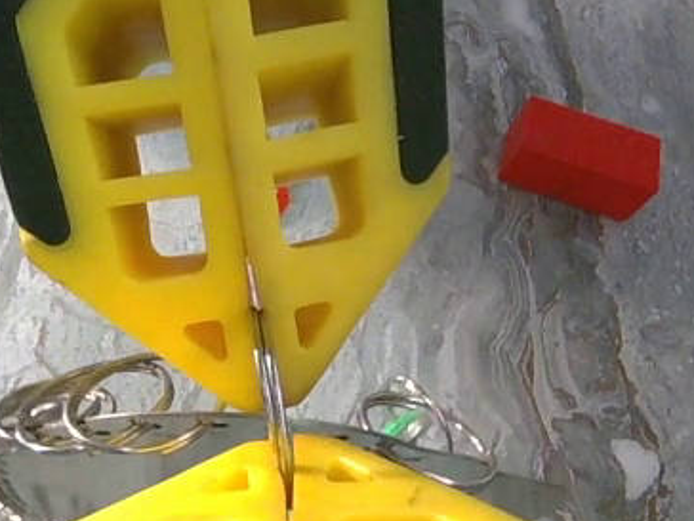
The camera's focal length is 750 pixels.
How long is the plain red block please? Use a full sentence. -> Along its longest axis, the plain red block measures 0.065 meters.
How wide is the plain red block from the gripper's point of view? Use a full sentence. -> To fit around the plain red block, the fingers should spread 0.039 meters.
Tell me the distance from the viewpoint to the plain red block. Use a full sentence. -> The camera sees the plain red block at a depth of 0.310 meters.
